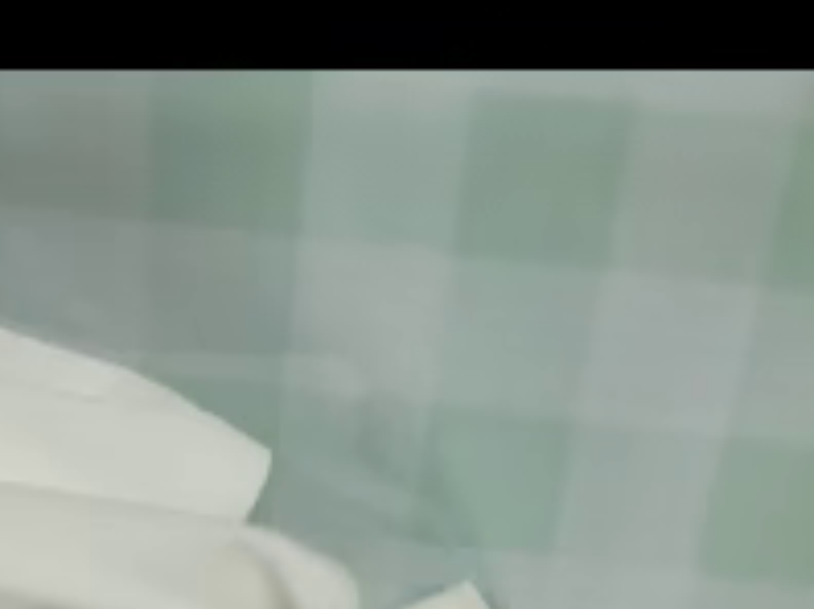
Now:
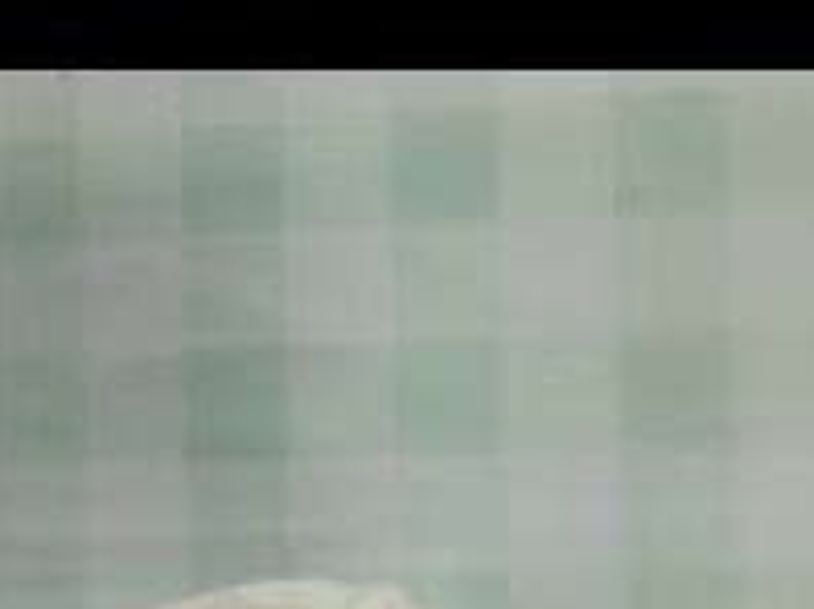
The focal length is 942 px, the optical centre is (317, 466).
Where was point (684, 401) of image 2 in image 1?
out of view
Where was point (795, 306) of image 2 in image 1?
out of view
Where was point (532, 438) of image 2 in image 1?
out of view
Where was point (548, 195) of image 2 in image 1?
out of view
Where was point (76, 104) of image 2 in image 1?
out of view
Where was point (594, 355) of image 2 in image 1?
out of view
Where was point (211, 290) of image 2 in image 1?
out of view
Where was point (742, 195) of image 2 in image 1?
out of view
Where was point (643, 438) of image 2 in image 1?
out of view
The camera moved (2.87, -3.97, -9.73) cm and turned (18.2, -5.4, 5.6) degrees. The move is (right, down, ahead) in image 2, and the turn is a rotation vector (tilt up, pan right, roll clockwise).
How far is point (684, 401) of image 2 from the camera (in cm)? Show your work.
Match in image 1: out of view, so can't triangulate
Estimated depth ≈ 34.2 cm
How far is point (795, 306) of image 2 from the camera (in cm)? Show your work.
Match in image 1: out of view, so can't triangulate
Estimated depth ≈ 34.2 cm
